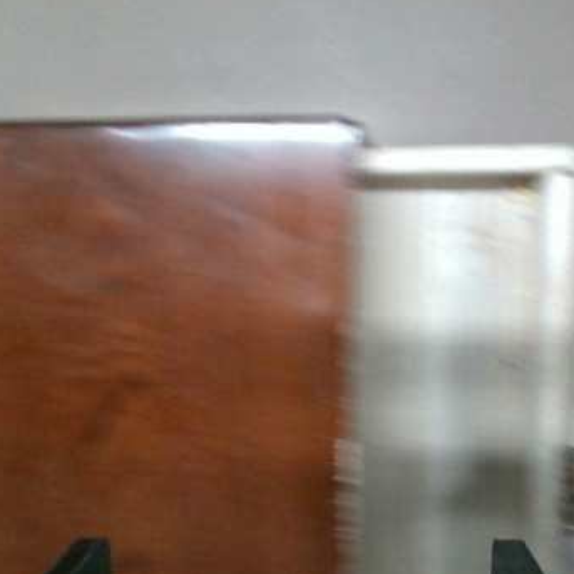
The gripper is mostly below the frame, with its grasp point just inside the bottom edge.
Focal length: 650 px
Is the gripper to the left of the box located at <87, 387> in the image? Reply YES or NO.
NO
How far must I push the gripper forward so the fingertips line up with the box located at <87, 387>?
~14 cm
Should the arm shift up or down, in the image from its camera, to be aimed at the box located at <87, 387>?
up
